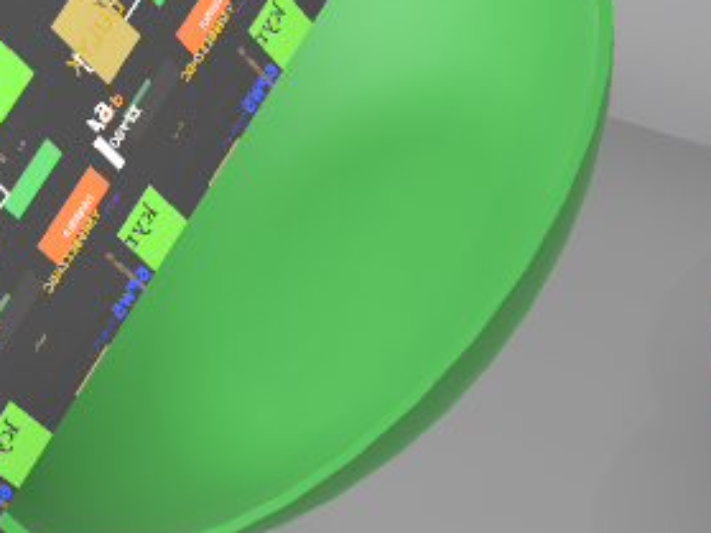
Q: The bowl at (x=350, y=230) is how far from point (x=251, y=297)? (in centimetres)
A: 2.8 centimetres
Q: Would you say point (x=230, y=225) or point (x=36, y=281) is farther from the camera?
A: point (x=230, y=225)
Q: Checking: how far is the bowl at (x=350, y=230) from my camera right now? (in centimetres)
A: 45.5 centimetres
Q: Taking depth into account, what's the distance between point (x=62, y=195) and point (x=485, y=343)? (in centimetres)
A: 10.0 centimetres
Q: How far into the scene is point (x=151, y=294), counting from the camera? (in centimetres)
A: 47.9 centimetres
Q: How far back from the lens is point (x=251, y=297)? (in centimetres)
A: 46.4 centimetres
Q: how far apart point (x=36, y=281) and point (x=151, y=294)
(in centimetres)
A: 6.3 centimetres
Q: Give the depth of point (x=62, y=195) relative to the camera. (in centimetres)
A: 41.8 centimetres
